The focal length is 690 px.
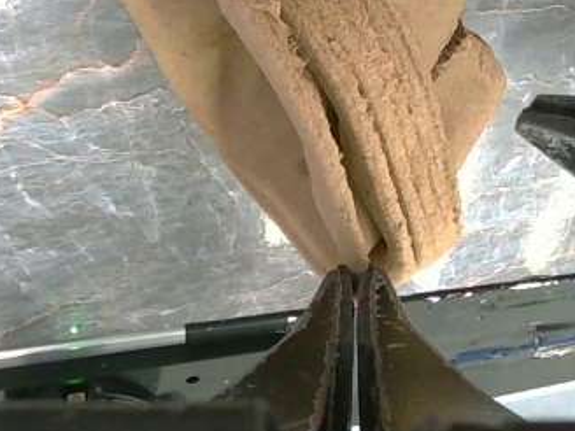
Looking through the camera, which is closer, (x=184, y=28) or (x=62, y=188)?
(x=184, y=28)

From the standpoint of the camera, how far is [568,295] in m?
0.379

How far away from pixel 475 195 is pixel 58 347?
19.1cm

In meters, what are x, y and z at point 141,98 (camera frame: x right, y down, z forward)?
(-0.046, -0.037, 0.224)

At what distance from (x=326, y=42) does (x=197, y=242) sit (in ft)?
0.544

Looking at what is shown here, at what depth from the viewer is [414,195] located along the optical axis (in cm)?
13.8

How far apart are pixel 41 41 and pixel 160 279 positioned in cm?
11.6

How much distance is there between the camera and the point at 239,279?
0.301 m

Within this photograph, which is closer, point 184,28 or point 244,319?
point 184,28

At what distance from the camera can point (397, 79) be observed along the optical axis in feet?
0.422

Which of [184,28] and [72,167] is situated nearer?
[184,28]

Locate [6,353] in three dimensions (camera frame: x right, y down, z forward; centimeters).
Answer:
(-11.6, 5.7, 30.1)

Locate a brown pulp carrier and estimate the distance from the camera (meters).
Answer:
(321, 34), 0.124 meters

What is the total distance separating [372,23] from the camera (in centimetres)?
12.7

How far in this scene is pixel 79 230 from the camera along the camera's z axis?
0.259 meters

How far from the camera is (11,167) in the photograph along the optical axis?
23.3 cm

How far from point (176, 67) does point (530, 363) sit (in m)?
0.347

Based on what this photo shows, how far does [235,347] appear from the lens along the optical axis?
32.8cm
